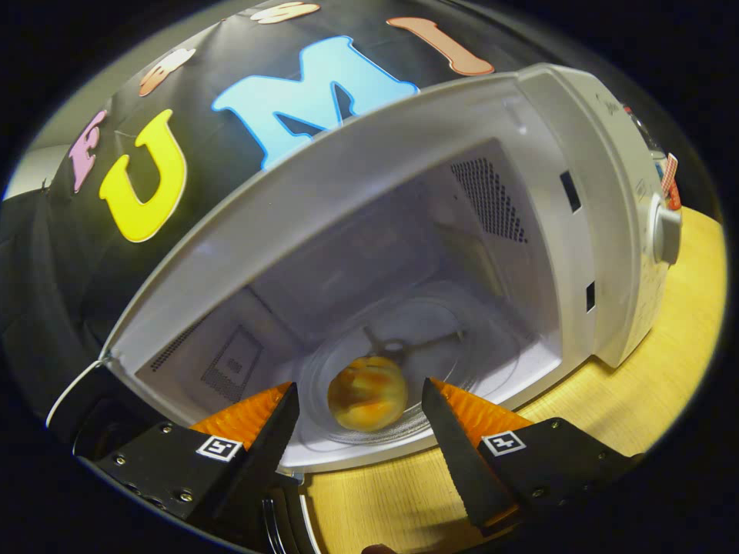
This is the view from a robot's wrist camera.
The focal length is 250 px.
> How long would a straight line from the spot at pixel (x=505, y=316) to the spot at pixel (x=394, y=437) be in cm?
14.7
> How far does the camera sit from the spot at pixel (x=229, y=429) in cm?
7.3
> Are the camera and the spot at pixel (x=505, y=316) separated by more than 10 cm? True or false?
true
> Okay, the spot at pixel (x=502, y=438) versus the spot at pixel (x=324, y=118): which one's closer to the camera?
spot at pixel (x=502, y=438)
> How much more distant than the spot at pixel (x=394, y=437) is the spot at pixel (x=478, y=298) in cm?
8.4
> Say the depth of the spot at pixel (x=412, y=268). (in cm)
32.4
